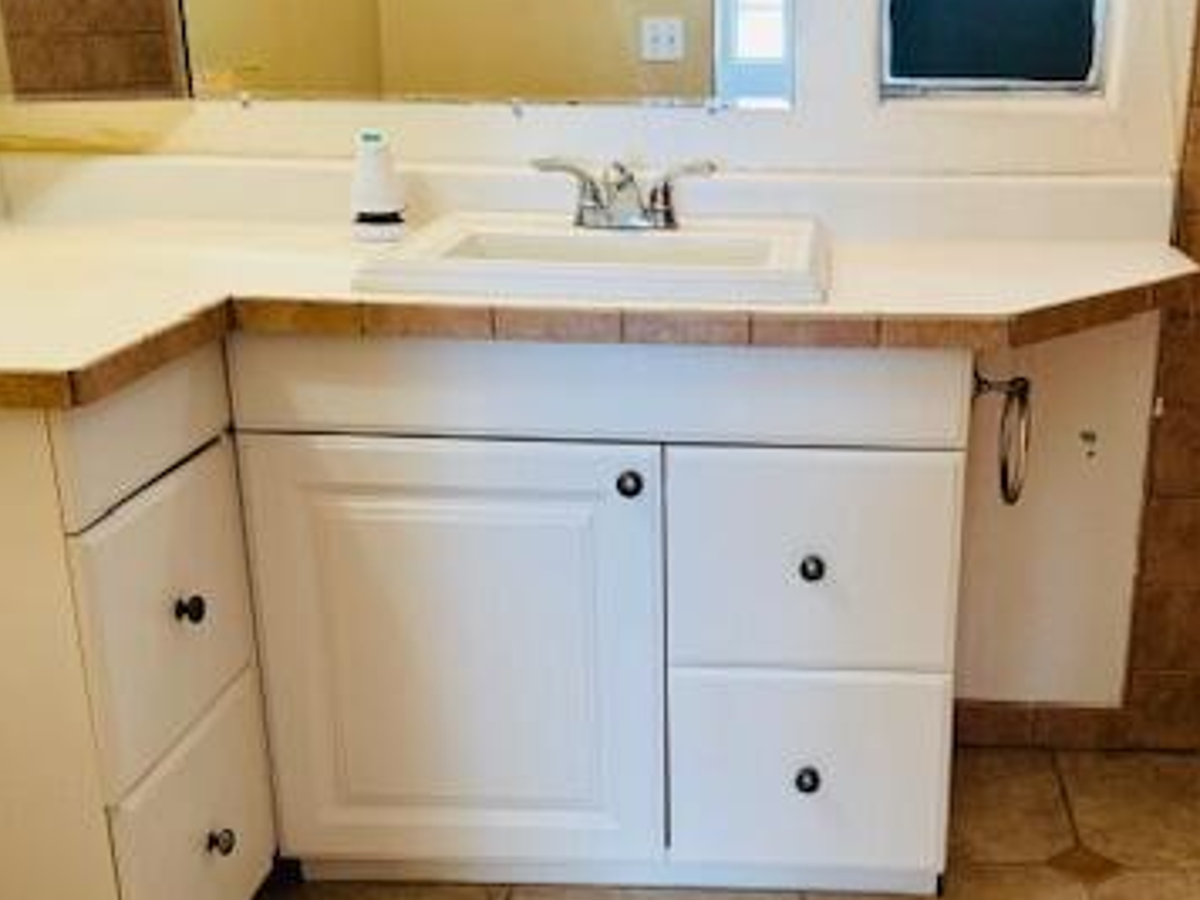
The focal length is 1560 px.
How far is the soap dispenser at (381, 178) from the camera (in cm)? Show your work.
Opposite edges: (377, 130), (377, 239)
Actual size ≈ 14.7 cm
Size in the image = 239 - 130 = 109 px
Distance from the camera = focal length × actual size / size in the image = 1560 × 14.7 / 109 = 210.4 cm
